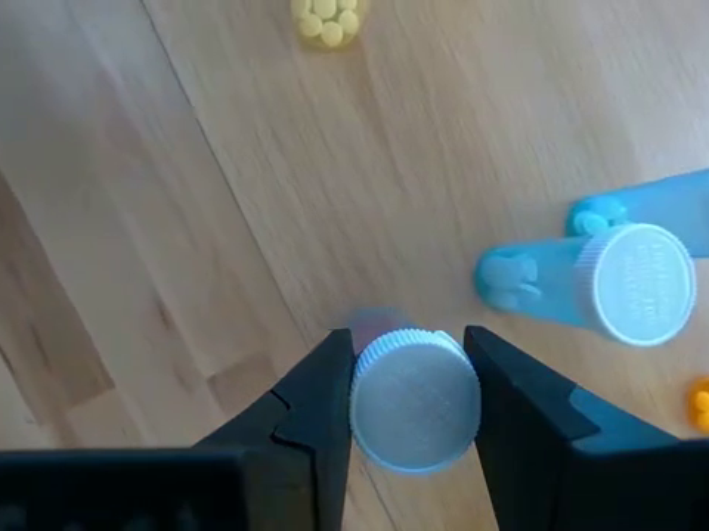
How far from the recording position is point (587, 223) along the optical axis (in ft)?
0.509

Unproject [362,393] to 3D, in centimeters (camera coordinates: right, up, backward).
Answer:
(0.2, -2.3, -8.8)

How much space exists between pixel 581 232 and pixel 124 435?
0.260 meters

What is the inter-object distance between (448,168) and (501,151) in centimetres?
2.0

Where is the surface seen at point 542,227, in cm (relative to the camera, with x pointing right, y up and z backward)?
(6.4, 1.3, -16.0)

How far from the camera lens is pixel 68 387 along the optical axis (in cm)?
26.7

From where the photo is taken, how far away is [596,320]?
0.098 m

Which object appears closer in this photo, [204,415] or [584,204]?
[584,204]

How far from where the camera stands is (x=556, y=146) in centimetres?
16.1

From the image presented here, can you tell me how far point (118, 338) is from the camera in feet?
0.892

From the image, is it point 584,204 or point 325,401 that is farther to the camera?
point 584,204

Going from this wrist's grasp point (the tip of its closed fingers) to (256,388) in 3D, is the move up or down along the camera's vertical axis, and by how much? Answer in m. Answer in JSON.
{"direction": "down", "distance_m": 0.055}

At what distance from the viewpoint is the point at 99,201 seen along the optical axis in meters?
0.269

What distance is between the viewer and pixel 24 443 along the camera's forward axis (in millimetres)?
263

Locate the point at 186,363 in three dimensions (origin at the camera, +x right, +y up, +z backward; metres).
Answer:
(-0.097, -0.057, -0.279)

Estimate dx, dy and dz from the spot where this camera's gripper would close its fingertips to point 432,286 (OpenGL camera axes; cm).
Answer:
(1.1, 1.2, -4.5)

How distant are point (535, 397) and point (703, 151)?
0.158 metres

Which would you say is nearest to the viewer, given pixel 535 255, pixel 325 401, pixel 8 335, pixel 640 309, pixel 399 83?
pixel 325 401

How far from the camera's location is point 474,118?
0.511ft

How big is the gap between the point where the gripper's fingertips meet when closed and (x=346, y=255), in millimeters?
47

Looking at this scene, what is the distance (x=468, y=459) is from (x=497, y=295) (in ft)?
0.183

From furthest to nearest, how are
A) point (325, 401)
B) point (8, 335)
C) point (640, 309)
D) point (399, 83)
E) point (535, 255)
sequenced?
point (8, 335) → point (399, 83) → point (535, 255) → point (640, 309) → point (325, 401)

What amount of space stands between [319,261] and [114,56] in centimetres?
21.0

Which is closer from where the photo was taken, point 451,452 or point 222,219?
point 451,452

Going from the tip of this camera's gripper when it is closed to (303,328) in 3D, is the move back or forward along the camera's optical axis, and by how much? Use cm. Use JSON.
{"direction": "forward", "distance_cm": 3.7}

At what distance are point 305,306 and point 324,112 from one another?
5.9 centimetres

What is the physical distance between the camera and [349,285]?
0.148m
